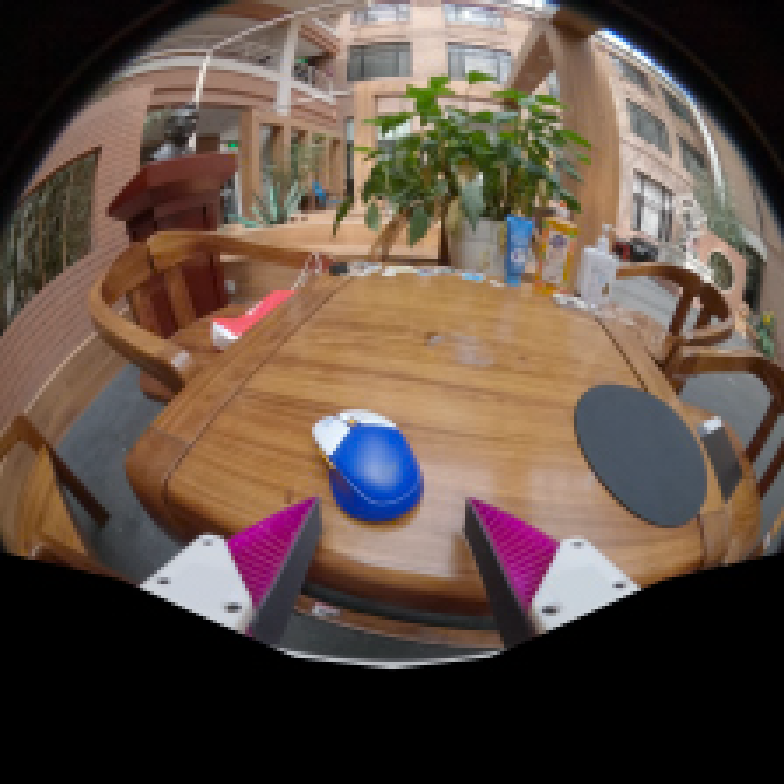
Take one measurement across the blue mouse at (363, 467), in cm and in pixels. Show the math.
Actual size ≈ 6.0 cm
Edges: (331, 479), (410, 451)
Size in pixels = √((410 - 331)² + (479 - 451)²) = 84 px
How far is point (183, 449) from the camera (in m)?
0.239
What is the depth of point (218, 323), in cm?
67.2
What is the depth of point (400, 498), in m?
0.195
